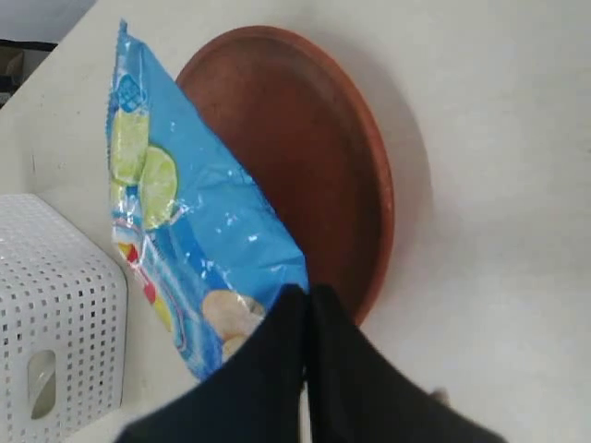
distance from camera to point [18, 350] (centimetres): 26
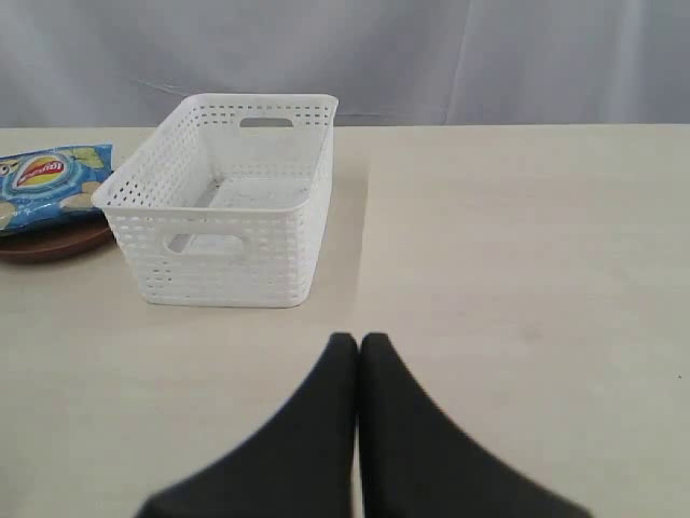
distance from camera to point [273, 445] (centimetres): 7
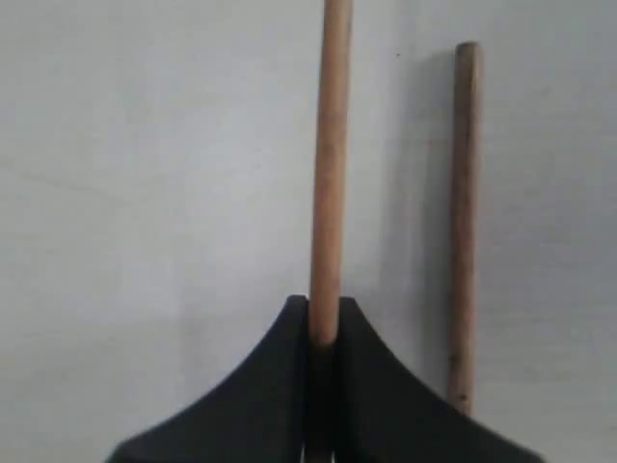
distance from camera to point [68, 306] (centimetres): 15
